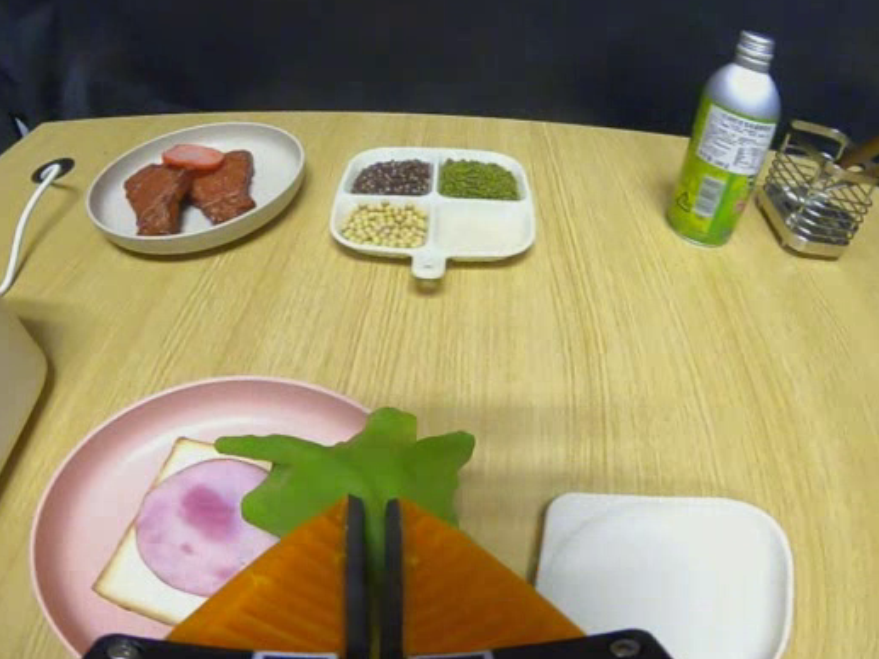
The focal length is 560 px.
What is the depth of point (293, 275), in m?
0.382
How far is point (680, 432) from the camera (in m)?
0.262
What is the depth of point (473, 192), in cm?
44.1
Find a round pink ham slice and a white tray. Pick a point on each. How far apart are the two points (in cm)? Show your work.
Round pink ham slice: pixel (199, 544), depth ≈ 18.8 cm
White tray: pixel (478, 226), depth ≈ 40.2 cm
Gap across the image ≈ 21.8 cm
Depth gap = 40.2 − 18.8 = 21.4 cm
Distance = √(gap across the image² + depth gap²) = √(21.8² + 21.4²) = 30.5 cm
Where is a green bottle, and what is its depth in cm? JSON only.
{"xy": [737, 116], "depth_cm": 31.5}
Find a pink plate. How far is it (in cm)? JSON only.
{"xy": [215, 408], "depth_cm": 26.9}
